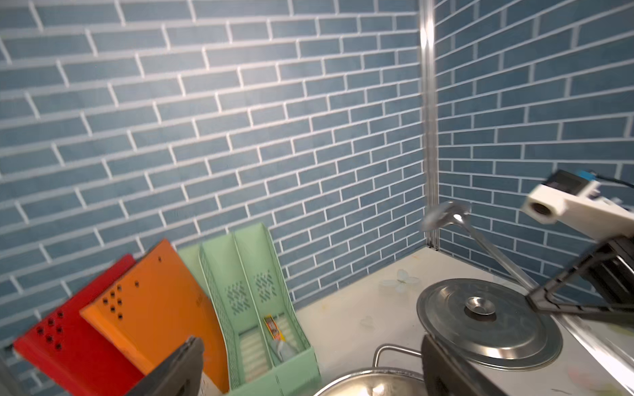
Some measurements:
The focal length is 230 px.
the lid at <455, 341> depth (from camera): 467mm
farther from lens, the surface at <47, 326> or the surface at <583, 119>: the surface at <583, 119>
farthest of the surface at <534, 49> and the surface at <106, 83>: the surface at <534, 49>
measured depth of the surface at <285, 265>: 658mm
